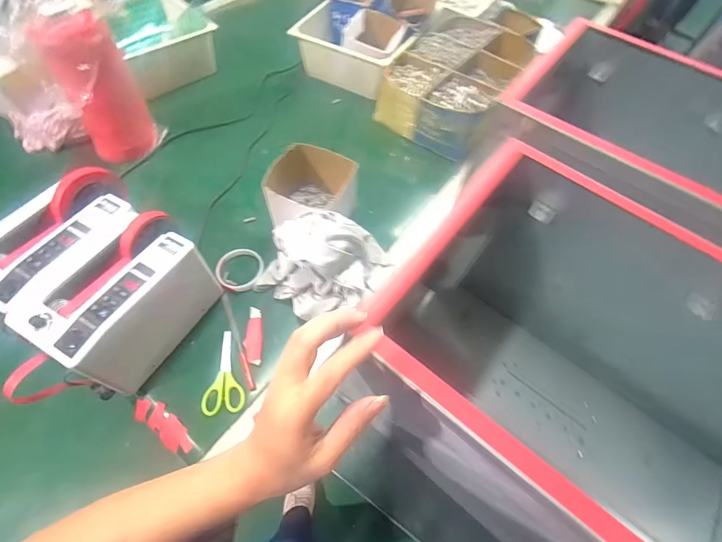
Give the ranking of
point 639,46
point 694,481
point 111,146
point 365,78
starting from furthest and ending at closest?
point 365,78 > point 111,146 > point 639,46 > point 694,481

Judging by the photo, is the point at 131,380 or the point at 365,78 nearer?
the point at 131,380

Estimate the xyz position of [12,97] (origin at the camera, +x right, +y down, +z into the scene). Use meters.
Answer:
(-0.747, -0.371, 0.729)

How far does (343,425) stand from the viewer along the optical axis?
0.220 metres

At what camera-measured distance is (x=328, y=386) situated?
204 mm

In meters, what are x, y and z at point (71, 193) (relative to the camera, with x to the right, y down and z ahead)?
(-0.436, -0.117, 0.512)

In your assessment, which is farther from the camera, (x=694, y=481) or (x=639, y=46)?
(x=639, y=46)

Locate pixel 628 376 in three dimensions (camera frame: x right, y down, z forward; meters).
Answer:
(0.406, 0.160, 0.518)

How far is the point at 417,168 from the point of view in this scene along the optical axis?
0.866 meters

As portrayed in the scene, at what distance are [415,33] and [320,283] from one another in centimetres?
73.0

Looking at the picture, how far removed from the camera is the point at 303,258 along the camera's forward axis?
1.776 feet

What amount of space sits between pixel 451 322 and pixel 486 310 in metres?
0.069

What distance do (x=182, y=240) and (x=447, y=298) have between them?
1.475 feet

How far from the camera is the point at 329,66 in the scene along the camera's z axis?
0.892 metres

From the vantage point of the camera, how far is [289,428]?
7.99 inches

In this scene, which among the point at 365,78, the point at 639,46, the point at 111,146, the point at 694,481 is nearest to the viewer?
the point at 694,481

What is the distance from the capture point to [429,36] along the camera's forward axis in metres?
0.863

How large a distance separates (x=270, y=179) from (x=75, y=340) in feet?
1.216

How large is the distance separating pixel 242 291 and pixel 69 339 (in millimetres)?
246

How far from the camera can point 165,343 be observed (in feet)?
1.749

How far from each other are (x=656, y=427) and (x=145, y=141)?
1.116 meters

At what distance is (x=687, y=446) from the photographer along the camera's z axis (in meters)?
0.490

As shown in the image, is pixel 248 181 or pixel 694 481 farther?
pixel 248 181
